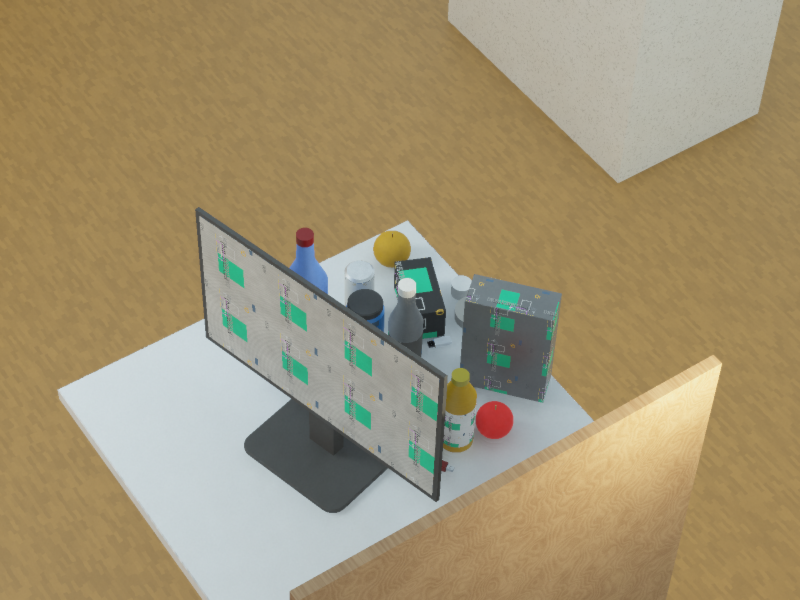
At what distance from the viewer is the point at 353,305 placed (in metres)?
3.289

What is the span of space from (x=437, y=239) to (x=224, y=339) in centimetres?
164.0

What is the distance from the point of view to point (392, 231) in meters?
3.522

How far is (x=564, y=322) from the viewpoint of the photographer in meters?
4.655

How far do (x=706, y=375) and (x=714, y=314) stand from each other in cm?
181.0

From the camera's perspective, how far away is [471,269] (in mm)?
4761

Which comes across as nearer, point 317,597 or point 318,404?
point 317,597

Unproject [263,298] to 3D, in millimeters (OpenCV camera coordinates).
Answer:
(-218, -2, 3070)

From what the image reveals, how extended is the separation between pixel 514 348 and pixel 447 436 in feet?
0.615

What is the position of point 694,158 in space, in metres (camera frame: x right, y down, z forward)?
(0.772, -0.371, 5.035)

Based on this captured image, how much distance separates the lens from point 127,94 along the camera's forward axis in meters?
5.146

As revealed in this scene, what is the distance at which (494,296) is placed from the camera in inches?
126.37

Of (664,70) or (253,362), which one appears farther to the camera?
(664,70)

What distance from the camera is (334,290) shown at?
3.505m

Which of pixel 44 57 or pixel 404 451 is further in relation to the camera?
pixel 44 57

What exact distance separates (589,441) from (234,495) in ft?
2.252

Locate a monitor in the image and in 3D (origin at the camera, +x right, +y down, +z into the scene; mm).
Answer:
(325,376), at (-120, 123, 3082)

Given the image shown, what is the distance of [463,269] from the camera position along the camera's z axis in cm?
476.0
